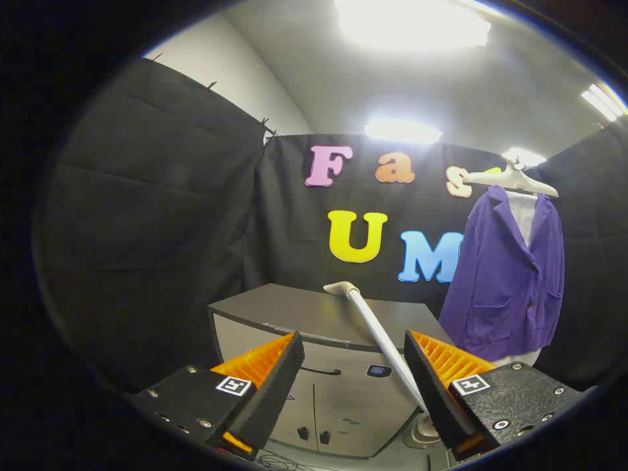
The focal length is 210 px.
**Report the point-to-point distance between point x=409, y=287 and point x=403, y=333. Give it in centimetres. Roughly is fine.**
About 71 cm.

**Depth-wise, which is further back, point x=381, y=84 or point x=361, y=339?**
Point x=381, y=84.

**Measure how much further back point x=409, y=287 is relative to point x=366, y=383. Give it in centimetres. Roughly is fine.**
About 67 cm.

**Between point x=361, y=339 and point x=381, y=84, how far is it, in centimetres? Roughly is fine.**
About 243 cm.

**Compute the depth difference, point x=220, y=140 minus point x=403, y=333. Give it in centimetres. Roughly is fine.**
About 60 cm.

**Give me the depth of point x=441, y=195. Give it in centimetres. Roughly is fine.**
About 101 cm.

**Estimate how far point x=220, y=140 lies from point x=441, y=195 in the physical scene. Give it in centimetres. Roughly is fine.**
About 125 cm.

